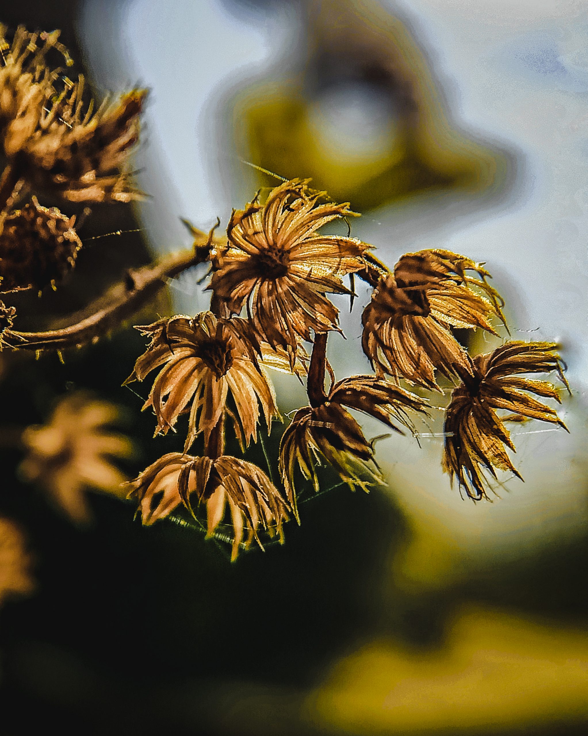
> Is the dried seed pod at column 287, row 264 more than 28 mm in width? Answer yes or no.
no
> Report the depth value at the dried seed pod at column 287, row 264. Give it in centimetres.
4.2 cm
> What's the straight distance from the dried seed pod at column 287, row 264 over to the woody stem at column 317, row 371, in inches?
0.4 in
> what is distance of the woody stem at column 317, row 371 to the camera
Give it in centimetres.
4.5 cm
